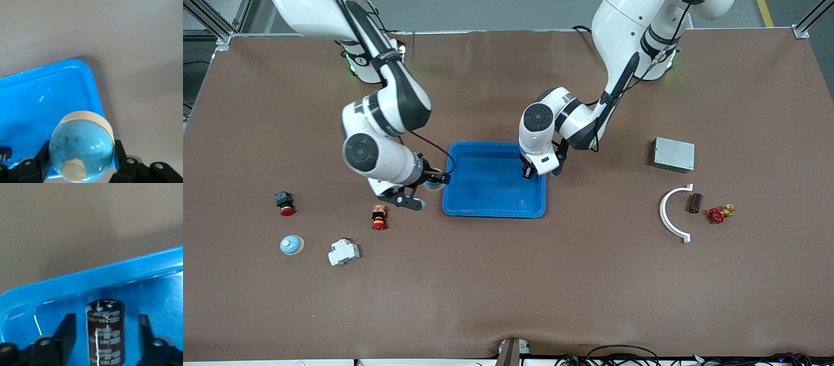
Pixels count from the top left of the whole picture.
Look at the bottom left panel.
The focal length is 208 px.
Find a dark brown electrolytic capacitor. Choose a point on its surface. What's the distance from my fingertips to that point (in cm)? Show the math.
Where the fingertips would meet: pixel (106, 332), depth ≈ 16.4 cm
Dark brown electrolytic capacitor: pixel (105, 336), depth ≈ 13.6 cm
Forward = object depth − fingertip depth = 13.6 − 16.4 = -2.8 cm
Right of the fingertips ≈ 0.1 cm
Down from the fingertips ≈ -0.8 cm
Straight-line distance = √(forward² + right² + down²) = √((-2.8)² + 0.1² + (-0.8)²) = 2.9 cm
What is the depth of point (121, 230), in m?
0.162
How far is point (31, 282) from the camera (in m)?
0.174
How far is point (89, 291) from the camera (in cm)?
13.8
